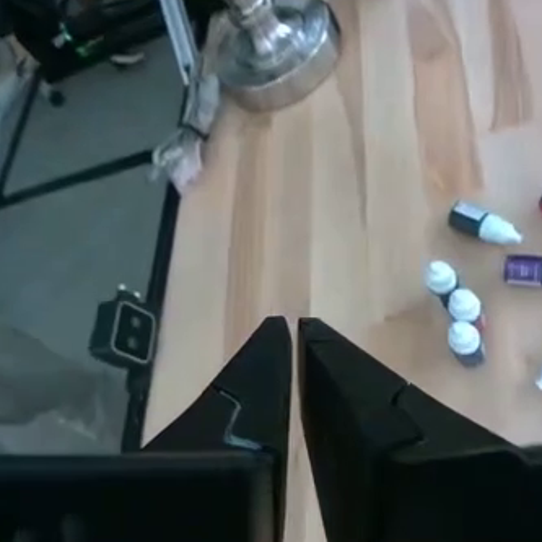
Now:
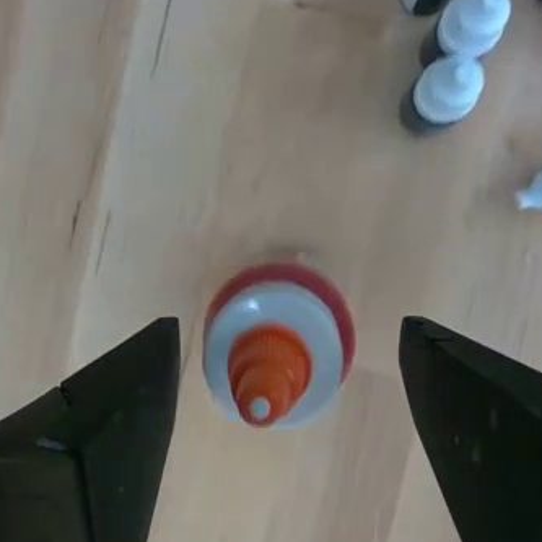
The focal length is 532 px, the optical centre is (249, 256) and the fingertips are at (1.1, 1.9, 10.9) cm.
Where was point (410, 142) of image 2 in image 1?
[468, 371]
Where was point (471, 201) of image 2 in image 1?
[514, 394]
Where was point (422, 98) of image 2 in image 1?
[452, 344]
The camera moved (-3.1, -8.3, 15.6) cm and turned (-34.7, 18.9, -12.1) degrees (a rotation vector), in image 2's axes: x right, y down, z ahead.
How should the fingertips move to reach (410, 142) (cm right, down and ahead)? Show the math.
Match in image 1: (468, 371)
Lens distortion: small
With the camera's turn undone = (468, 371) rotated by (34.7, -18.9, 12.1) degrees = (289, 64)
Shift in x = 289 - 410 = -121 px
Pixels from centre = 289 - 249 = 40 px
Depth = (focal length × move right - pixels from centre × move ahead) / shift = (532 × (-3.1) - 40 × 15.6) / (-121) = (-1649.2 - 624) / (-121) = -2273.2 / (-121) = 18.8 cm
Right of the camera = (x - centre x) × depth / focal length = (410 - 249) × 18.8 / 532 = 5.7 cm
Down from the camera = (y - centre y) × depth / focal length = (142 - 256) × 18.8 / 532 = -4.0 cm
From the fingertips = (right, down, depth) - fingertips = (5.7, -4.0, 18.8) - (1.1, 1.9, 10.9) = (4.6, -5.9, 7.9) cm
Would closing now pinch that exact spot? no
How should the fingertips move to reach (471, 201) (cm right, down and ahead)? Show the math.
Match in image 1: (514, 394)
Lens distortion: small
With the camera's turn undone = (514, 394) rotated by (34.7, -18.9, 12.1) degrees = (320, 94)
Shift in x = 320 - 471 = -151 px
Pixels from centre = 320 - 249 = 71 px
Depth = (focal length × move right - pixels from centre × move ahead) / shift = (532 × (-3.1) - 71 × 15.6) / (-151) = (-1649.2 - 1107.6) / (-151) = -2756.8 / (-151) = 18.3 cm
Right of the camera = (x - centre x) × depth / focal length = (471 - 249) × 18.3 / 532 = 7.6 cm
Down from the camera = (y - centre y) × depth / focal length = (201 - 256) × 18.3 / 532 = -1.9 cm
From the fingertips = (right, down, depth) - fingertips = (7.6, -1.9, 18.3) - (1.1, 1.9, 10.9) = (6.5, -3.8, 7.4) cm
Would closing now pinch that exact spot? no
